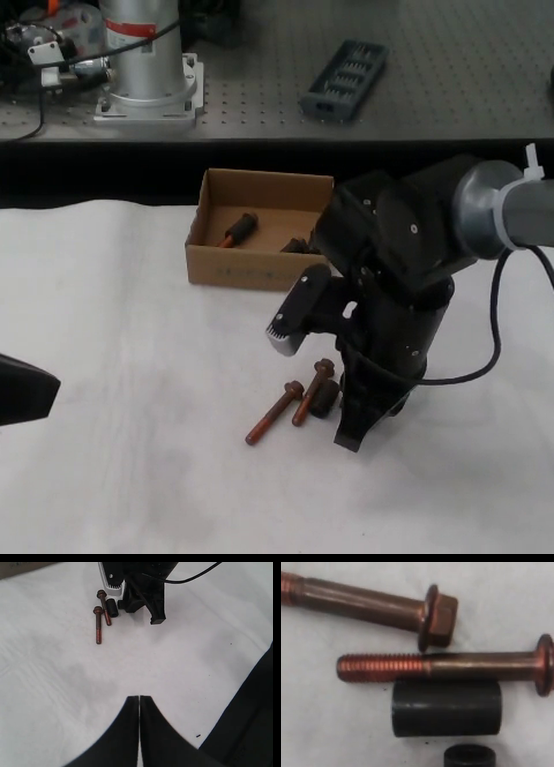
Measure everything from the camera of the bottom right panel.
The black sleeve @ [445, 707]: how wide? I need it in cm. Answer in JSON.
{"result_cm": 1.8}

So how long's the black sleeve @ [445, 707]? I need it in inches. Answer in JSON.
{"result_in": 1.4}

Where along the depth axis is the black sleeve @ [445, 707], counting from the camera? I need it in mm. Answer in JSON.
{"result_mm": 102}

